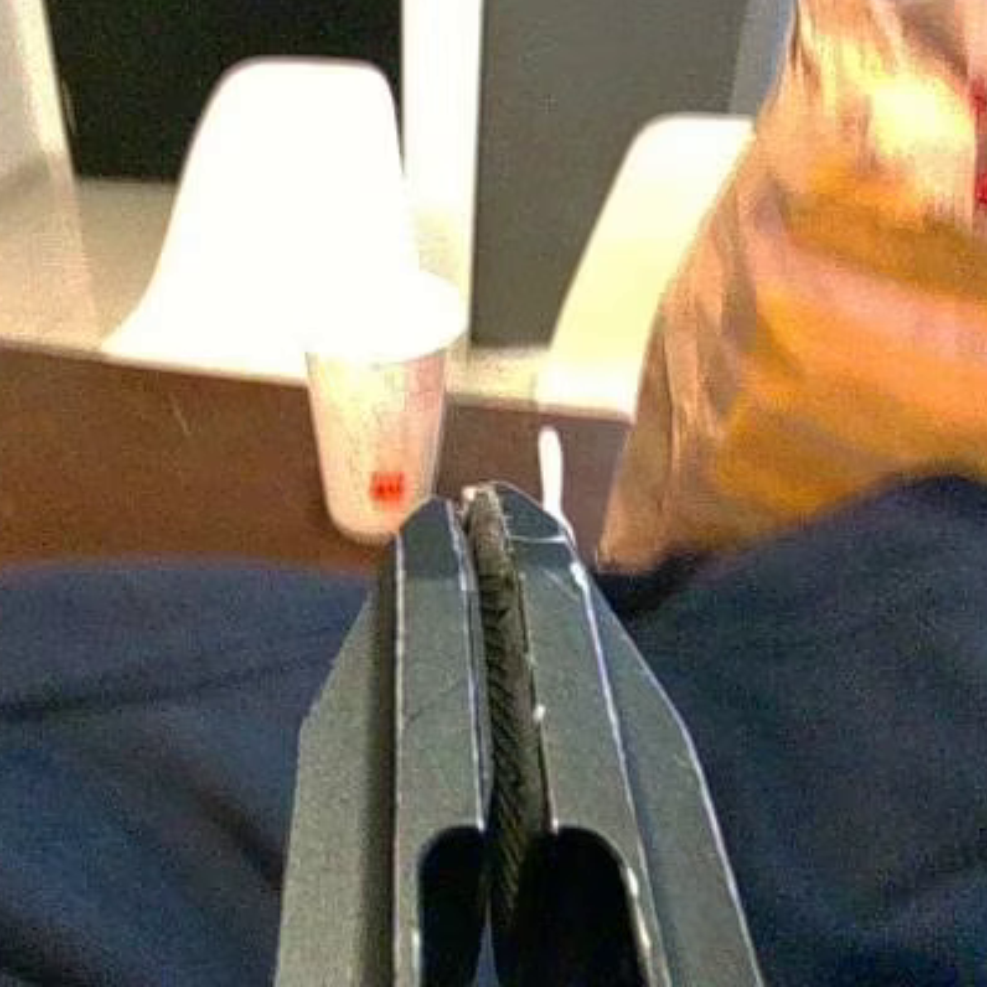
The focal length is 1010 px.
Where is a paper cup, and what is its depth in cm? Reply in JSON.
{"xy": [380, 348], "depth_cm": 47.6}
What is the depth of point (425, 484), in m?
0.522
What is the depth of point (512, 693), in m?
0.077
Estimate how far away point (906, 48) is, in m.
0.295
